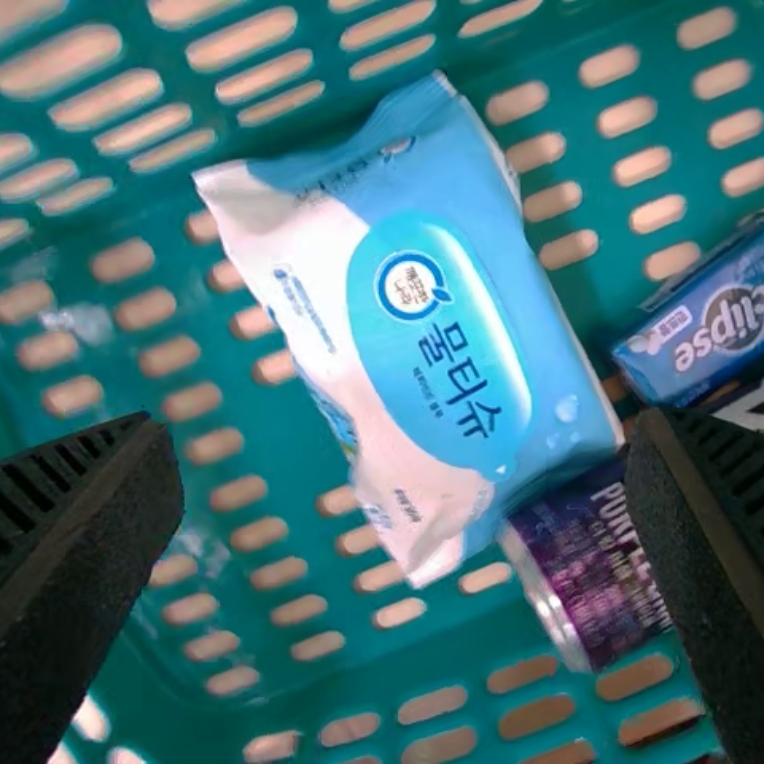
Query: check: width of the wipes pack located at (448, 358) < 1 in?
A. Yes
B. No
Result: B
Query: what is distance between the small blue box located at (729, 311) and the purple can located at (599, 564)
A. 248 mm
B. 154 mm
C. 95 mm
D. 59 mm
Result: C
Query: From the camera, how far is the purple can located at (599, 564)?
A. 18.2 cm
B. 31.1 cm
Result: A
